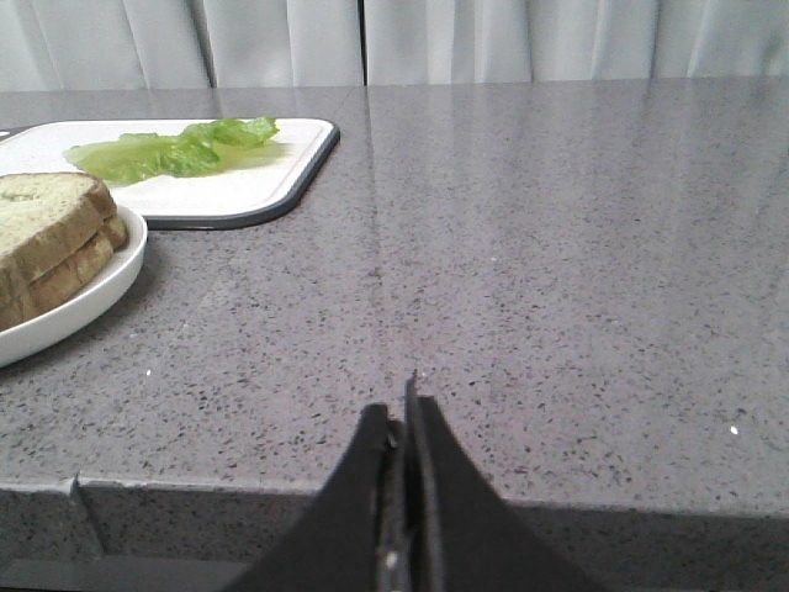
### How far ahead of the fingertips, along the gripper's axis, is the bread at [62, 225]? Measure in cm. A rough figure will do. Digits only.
19

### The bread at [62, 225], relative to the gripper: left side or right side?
left

